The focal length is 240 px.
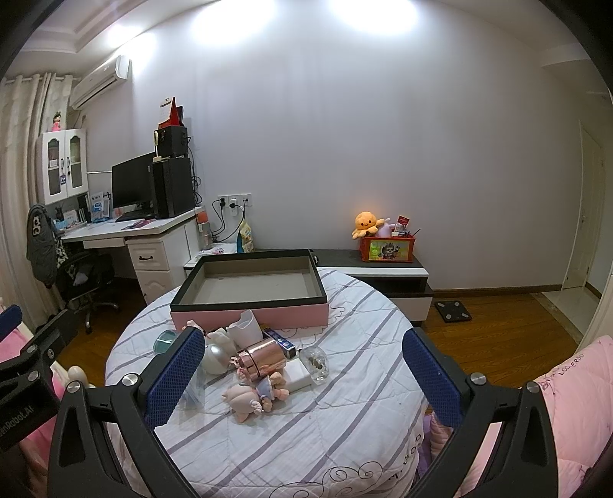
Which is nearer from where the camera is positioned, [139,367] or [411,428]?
[411,428]

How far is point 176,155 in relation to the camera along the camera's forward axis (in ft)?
4.036

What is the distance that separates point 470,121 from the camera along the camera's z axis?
115.4 centimetres

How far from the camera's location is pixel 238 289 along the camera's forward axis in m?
0.533

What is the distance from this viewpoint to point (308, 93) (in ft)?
4.060

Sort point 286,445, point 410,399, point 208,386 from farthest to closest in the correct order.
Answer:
point 208,386
point 410,399
point 286,445

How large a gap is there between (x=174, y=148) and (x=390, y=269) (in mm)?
1519

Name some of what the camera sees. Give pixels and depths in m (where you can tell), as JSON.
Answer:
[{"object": "rose-gold jar", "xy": [261, 358], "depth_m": 0.270}, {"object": "round striped table", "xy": [345, 402], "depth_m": 0.258}, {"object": "clear skull bottle", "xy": [314, 364]}, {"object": "pink quilt", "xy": [567, 402]}, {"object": "white block", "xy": [297, 380], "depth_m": 0.281}, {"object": "white cup", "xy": [245, 328], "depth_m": 0.345}]

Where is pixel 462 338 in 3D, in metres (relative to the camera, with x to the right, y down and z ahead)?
(1.060, 0.502, 1.238)

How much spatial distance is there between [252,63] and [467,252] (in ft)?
6.943

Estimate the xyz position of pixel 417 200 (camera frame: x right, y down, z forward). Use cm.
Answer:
(78.7, -42.7, 144.2)

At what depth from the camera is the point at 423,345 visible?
3.35 inches

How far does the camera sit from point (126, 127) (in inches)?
53.33

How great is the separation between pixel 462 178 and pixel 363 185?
76.4 cm

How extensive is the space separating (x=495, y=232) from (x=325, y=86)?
170.6 cm

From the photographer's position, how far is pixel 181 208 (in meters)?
1.366

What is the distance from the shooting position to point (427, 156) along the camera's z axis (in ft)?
4.315

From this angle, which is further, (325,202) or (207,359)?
(325,202)
